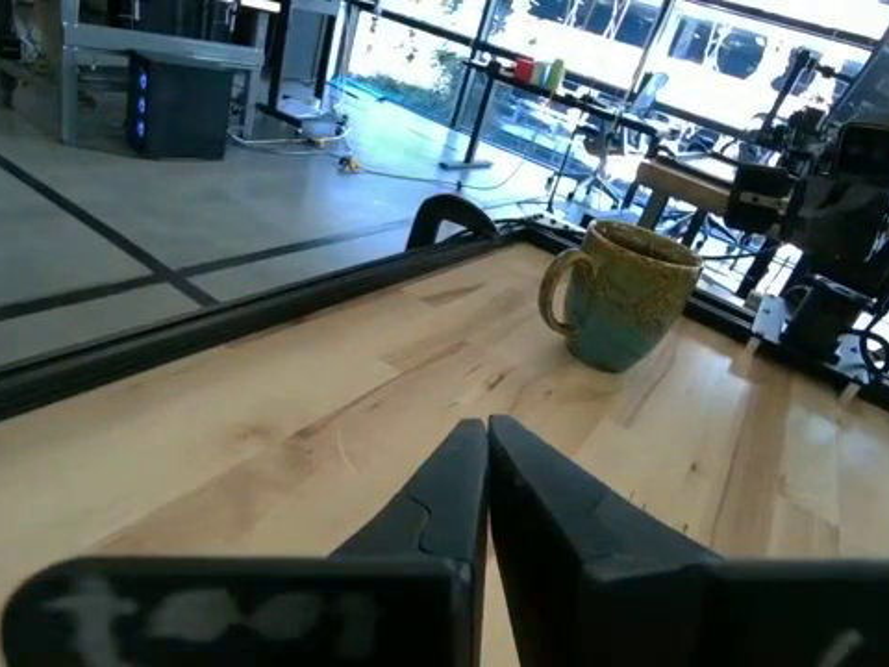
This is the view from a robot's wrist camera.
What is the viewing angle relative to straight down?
62°.
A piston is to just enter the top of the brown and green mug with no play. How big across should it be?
90 mm.
